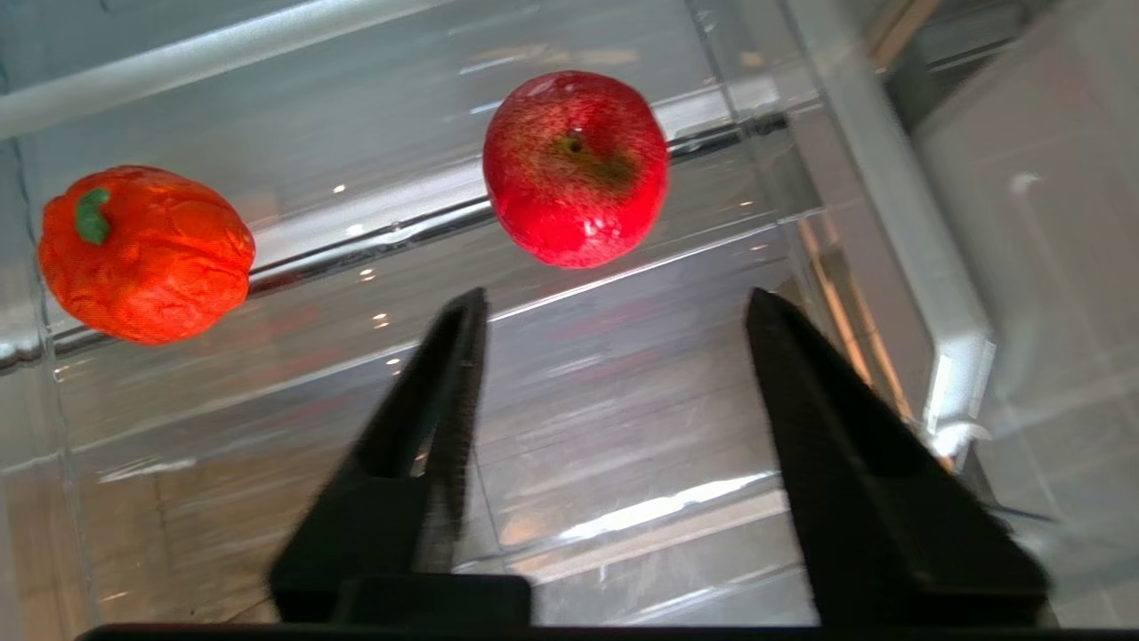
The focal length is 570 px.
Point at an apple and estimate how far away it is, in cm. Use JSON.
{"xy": [575, 169], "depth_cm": 21.7}
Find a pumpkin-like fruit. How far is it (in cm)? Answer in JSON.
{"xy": [144, 254], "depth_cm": 24.1}
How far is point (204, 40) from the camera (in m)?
0.272
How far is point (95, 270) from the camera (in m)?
0.239
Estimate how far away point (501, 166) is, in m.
0.223
